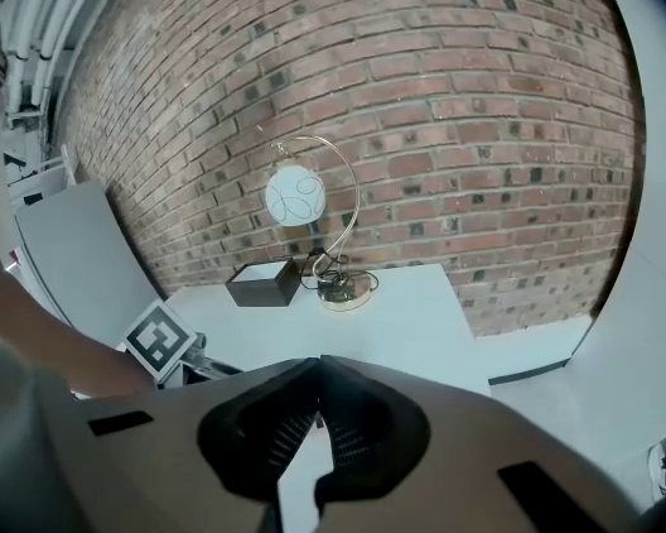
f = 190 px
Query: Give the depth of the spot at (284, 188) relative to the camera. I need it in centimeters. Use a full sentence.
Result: From the lens, the spot at (284, 188) is about 34.1 centimeters away.
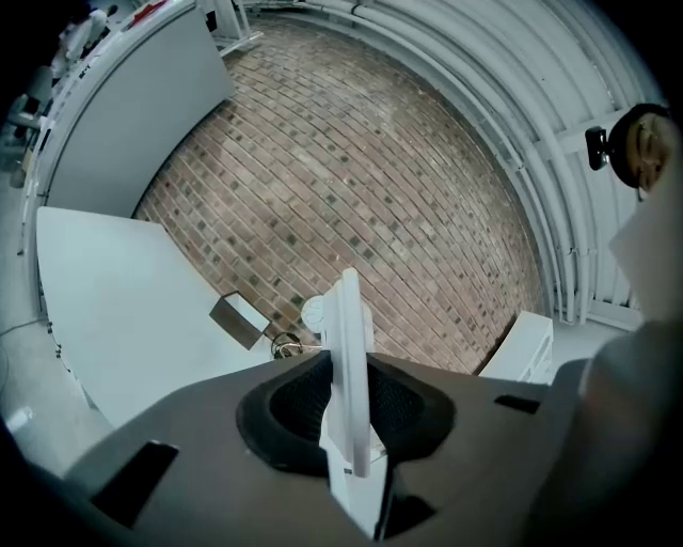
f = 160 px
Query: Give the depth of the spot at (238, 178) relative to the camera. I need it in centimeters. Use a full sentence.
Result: From the lens, the spot at (238, 178) is about 58.1 centimeters away.
